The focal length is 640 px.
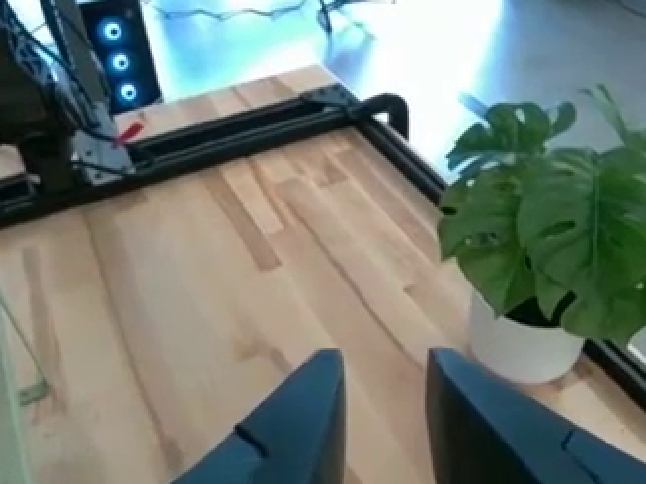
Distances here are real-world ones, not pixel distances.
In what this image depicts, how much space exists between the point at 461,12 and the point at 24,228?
9.996 feet

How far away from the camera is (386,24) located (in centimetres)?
329.0

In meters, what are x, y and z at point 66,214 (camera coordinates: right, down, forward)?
(-0.288, -0.030, 0.730)

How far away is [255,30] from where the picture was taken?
130.09 inches

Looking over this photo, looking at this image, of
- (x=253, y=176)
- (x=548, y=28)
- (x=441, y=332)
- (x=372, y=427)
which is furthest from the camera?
(x=548, y=28)

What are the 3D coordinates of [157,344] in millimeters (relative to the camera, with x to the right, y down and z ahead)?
(-147, 92, 573)

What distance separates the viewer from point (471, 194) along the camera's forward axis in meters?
0.402

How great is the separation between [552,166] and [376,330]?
24.8cm

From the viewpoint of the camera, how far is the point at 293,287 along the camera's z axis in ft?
2.031

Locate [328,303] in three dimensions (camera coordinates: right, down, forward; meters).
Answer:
(0.006, 0.057, 0.600)

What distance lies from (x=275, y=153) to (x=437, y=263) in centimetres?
27.6

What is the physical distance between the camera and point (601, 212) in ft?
1.180

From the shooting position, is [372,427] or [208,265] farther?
[208,265]

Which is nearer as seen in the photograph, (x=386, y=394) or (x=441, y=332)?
(x=386, y=394)

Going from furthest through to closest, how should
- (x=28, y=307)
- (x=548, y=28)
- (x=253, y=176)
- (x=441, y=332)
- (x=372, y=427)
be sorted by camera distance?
(x=548, y=28) > (x=253, y=176) > (x=28, y=307) > (x=441, y=332) > (x=372, y=427)

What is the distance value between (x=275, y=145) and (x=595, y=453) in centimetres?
76.0

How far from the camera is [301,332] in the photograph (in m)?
0.574

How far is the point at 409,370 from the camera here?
0.535 meters

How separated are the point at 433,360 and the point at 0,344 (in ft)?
1.209

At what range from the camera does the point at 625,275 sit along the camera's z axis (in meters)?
0.350

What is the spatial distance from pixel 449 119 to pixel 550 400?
2.158 metres

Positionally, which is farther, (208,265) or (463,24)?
(463,24)

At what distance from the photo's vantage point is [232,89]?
91.5 cm
